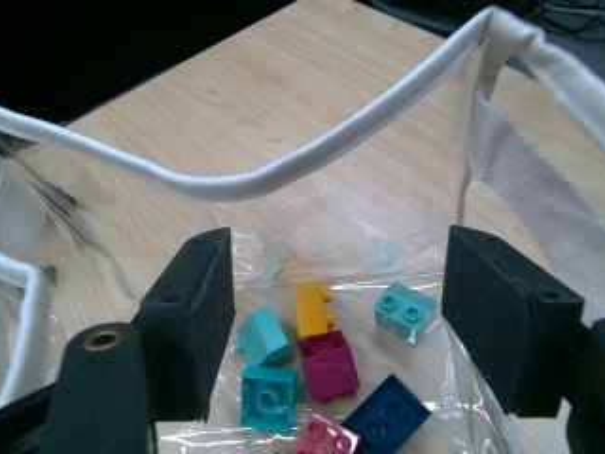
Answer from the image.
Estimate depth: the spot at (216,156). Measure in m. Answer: 0.410 m.
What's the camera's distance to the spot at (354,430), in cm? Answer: 23.9 cm.
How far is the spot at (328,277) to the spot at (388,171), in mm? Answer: 120 mm.
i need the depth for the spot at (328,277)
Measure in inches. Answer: 12.5 in.
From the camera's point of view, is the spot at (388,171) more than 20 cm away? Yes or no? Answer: Yes.
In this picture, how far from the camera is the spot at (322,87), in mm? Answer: 453 mm.
